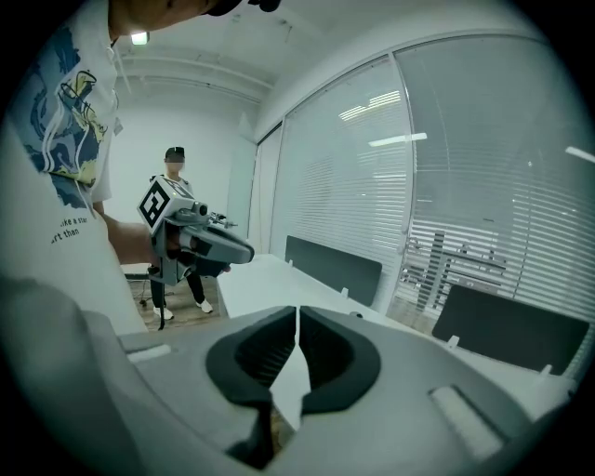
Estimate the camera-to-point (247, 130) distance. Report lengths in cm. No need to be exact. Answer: 230 cm.
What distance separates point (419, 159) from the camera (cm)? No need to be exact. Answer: 48 cm.
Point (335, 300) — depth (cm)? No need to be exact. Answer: 70 cm.
